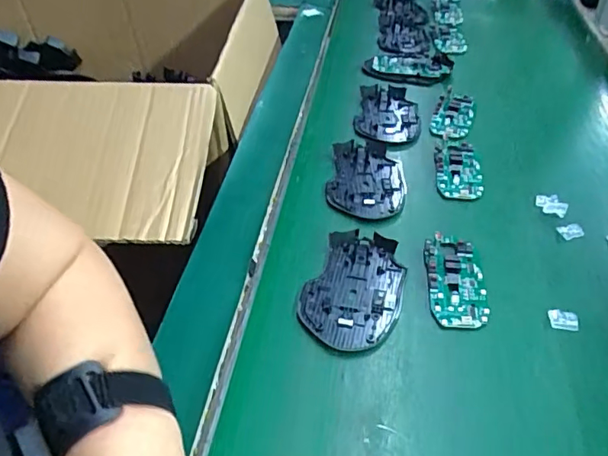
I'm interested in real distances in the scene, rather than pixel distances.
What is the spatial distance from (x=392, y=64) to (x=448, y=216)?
247 millimetres

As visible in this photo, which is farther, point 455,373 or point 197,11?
point 197,11

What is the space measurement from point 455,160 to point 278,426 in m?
0.309

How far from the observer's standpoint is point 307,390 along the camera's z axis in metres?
0.356

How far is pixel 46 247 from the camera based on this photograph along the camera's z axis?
0.979 feet

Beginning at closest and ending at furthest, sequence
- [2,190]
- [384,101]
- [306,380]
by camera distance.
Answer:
1. [2,190]
2. [306,380]
3. [384,101]

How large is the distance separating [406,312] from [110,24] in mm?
553

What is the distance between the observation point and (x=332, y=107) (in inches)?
23.07

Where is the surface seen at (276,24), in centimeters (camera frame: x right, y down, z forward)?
(-3.2, -25.6, 69.4)

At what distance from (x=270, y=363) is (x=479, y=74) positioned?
72.5 cm

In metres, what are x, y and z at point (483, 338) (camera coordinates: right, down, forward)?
(0.131, 0.081, 0.369)

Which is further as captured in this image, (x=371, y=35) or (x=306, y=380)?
(x=371, y=35)

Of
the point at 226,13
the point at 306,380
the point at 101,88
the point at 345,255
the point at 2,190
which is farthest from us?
the point at 226,13

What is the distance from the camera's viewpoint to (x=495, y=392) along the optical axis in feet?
1.106

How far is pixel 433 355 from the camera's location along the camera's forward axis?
361 millimetres

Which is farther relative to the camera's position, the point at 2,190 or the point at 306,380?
the point at 306,380

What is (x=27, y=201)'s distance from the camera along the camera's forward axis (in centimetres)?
29.8

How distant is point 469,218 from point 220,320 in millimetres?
234

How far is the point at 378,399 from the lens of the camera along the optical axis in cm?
33.8

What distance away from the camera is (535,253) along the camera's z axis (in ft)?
1.396

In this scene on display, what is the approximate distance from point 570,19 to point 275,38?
44.9cm

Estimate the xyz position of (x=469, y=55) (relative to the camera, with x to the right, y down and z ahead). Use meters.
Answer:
(0.278, -0.288, 0.875)

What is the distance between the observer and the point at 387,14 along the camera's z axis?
27.85 inches
